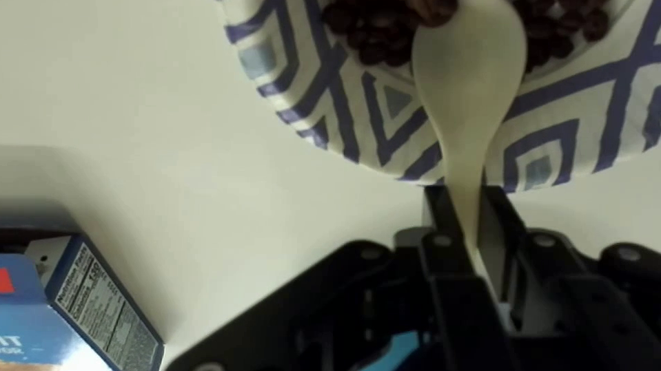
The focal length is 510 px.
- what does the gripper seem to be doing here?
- Scooping dark beans or pellets
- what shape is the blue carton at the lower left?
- It's a rectangular box.
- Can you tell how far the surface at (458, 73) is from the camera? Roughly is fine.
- 0.16 m.
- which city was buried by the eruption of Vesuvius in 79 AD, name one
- Pompeii was buried by the eruption of Vesuvius in 79 AD.
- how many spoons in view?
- There is one spoon.
